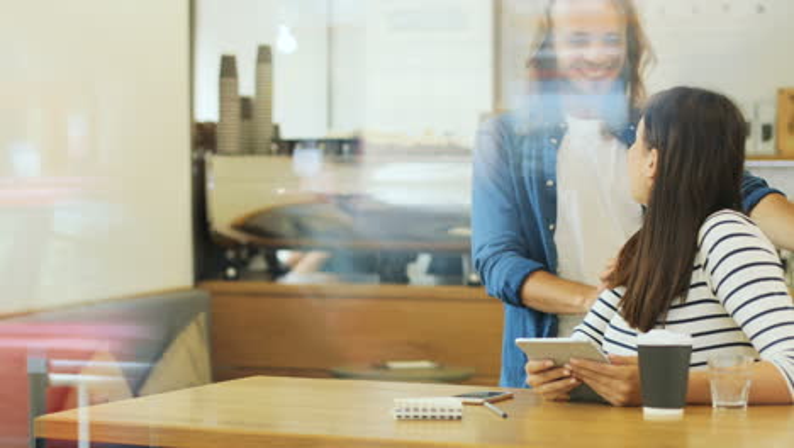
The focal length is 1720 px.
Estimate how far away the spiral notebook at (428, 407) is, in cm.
270.6
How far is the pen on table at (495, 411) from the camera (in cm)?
276.9
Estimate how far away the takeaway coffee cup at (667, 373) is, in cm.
271.2
